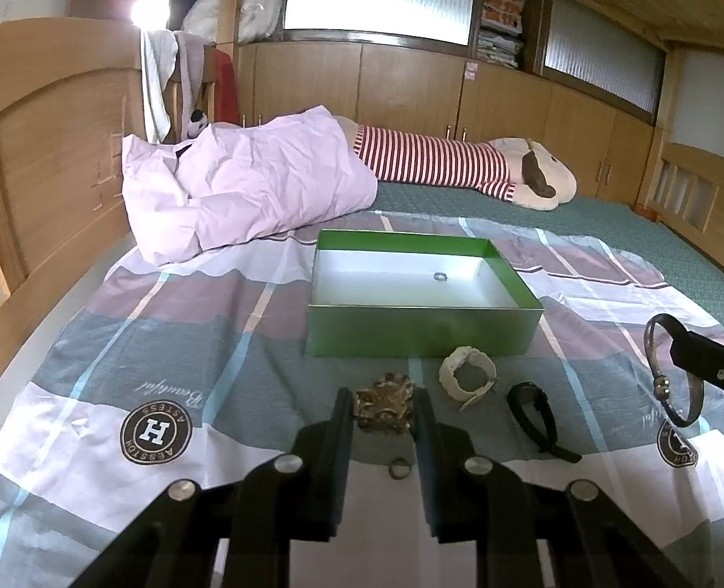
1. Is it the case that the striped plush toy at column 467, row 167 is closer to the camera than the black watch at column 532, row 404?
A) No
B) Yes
A) No
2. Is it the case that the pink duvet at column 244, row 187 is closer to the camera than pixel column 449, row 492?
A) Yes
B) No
B) No
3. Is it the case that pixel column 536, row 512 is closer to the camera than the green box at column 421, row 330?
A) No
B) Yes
B) Yes
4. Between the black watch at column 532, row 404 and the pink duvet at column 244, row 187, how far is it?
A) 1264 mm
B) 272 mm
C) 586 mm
C) 586 mm
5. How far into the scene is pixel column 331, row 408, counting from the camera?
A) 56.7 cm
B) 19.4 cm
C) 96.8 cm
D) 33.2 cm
D) 33.2 cm
